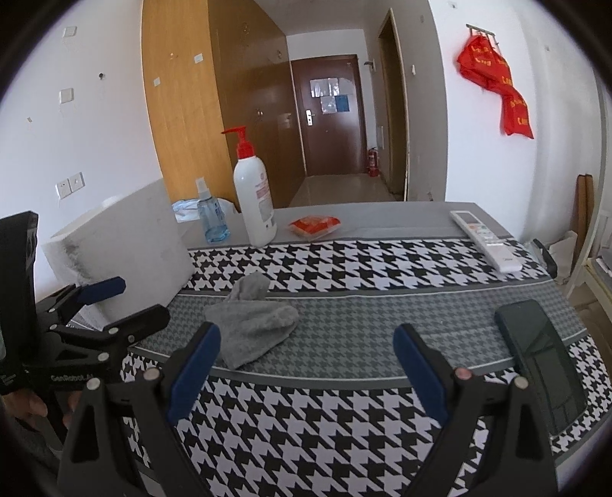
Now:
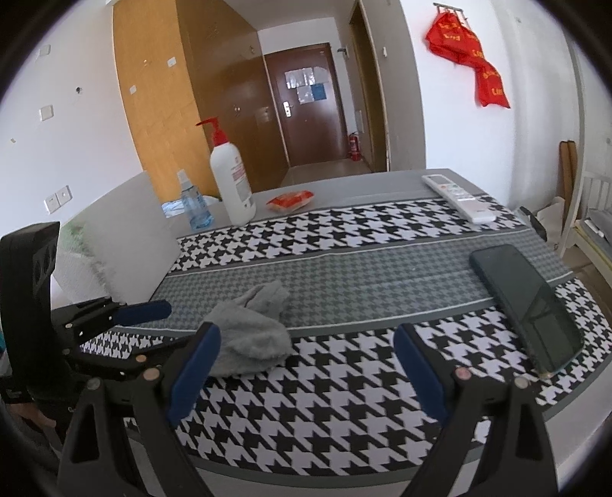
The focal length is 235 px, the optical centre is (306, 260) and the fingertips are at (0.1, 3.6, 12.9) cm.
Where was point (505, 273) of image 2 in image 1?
[527, 333]
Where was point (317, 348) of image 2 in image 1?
[340, 403]
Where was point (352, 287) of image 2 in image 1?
[379, 338]
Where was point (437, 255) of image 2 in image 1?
[465, 307]
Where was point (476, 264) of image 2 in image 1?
[501, 320]
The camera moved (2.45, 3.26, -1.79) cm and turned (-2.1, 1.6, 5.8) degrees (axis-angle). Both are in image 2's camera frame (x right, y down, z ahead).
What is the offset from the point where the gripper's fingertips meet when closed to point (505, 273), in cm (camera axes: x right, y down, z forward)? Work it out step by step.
In image 1: (527, 333)
Lens distortion: too large to triangulate
Depth by eye: about 17.5 cm
Right of the camera: about 20.4 cm
Down from the camera: about 1.4 cm
Offset = (right, down, depth) - fingertips = (20.4, 1.4, 17.5) - (0.1, 3.6, 12.9) = (20.3, -2.2, 4.6) cm
Between the fingers? no
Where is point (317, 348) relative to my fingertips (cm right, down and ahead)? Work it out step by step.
In image 1: (340, 403)
Lens distortion: too large to triangulate
Depth by eye: about 18.3 cm
Right of the camera: about 0.9 cm
Down from the camera: about 7.2 cm
Offset = (right, down, depth) - fingertips = (0.9, 7.2, 18.3) - (0.1, 3.6, 12.9) = (0.8, 3.6, 5.4) cm
Between the fingers? no
